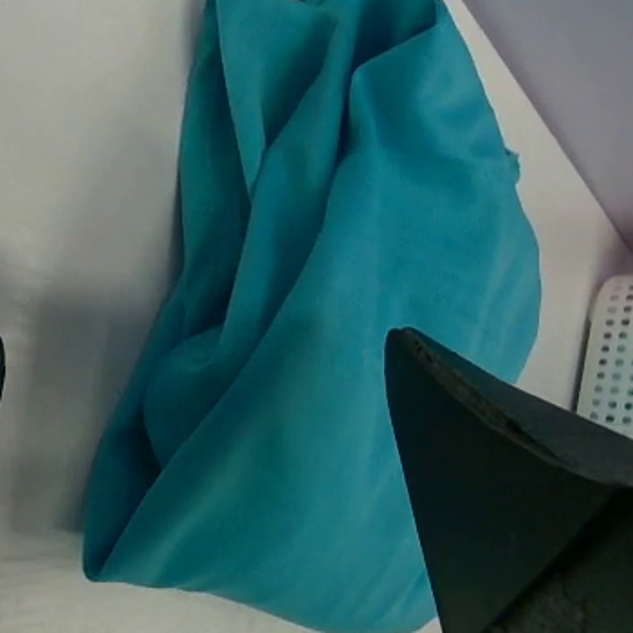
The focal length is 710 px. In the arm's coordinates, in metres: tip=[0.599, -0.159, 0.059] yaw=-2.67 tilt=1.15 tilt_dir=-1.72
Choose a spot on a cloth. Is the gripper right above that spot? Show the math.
Cloth: at (352, 210)
Spot straight below the gripper: (81, 324)
Offset right in the picture ≈ 0.046 m
Offset up in the picture ≈ 0.028 m
Picture right, in the arm's axes = (cos(yaw), sin(yaw)) = (cos(-2.67), sin(-2.67)) = (-0.891, -0.454)
Picture up, in the arm's axes = (-sin(yaw), cos(yaw)) = (0.454, -0.891)
Move = offset right · picture right + offset up · picture up = 0.046 · (-0.891, -0.454) + 0.028 · (0.454, -0.891) = (-0.028, -0.046) m
New position = tip + move = (0.599, -0.159) + (-0.028, -0.046) = (0.571, -0.205) m
Length of the move = √((-0.028)² + (-0.046)²) = 0.054 m
Lined up (within 0.02 m)? 0.054 ≥ 0.02, so no
